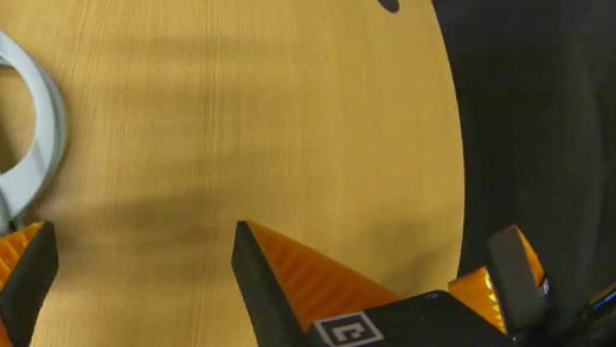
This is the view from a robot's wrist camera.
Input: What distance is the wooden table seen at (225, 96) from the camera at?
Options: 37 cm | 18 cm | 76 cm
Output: 37 cm
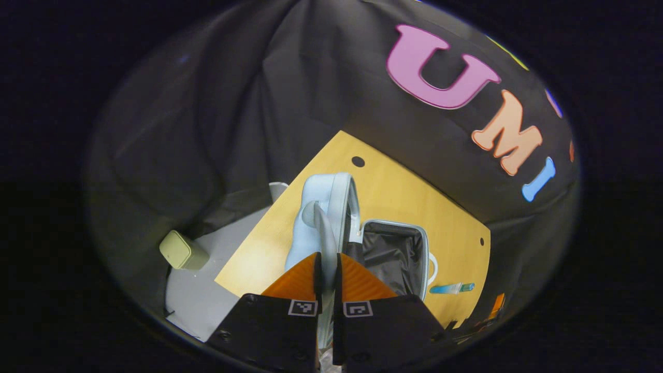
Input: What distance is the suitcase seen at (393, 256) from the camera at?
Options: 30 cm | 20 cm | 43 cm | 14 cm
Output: 43 cm
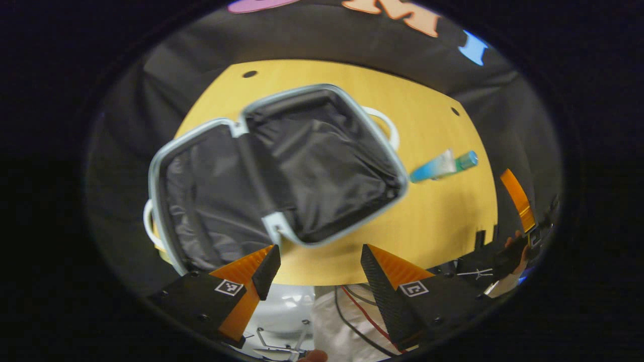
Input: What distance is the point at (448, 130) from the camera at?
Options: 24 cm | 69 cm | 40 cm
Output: 40 cm
